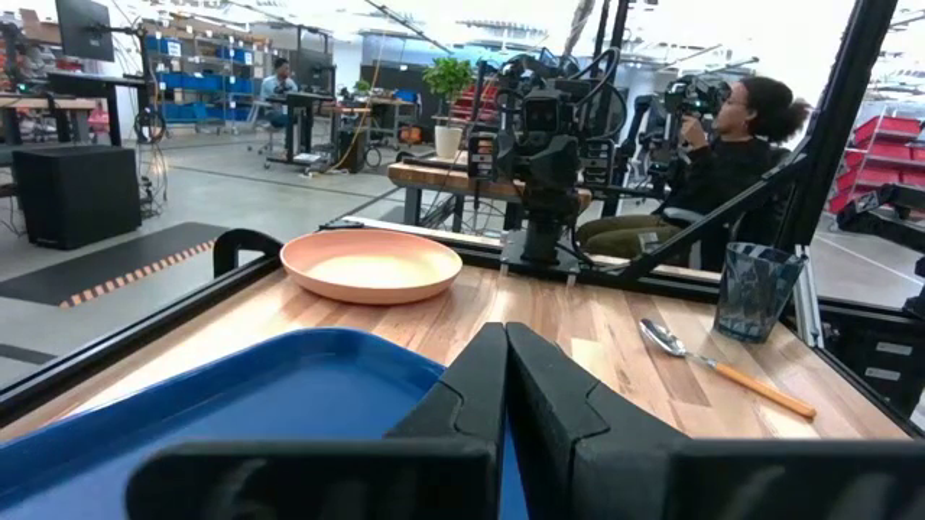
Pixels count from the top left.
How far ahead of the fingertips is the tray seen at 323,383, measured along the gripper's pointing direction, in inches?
Along the gripper's pointing direction, the tray seen at 323,383 lies ahead of the fingertips by 10.3 in.

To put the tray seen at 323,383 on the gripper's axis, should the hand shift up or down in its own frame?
In the gripper frame, the vertical direction toward the tray seen at 323,383 is down.

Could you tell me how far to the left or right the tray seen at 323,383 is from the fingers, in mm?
Relative to the jaws, the side-to-side position of the tray seen at 323,383 is 140 mm to the left.

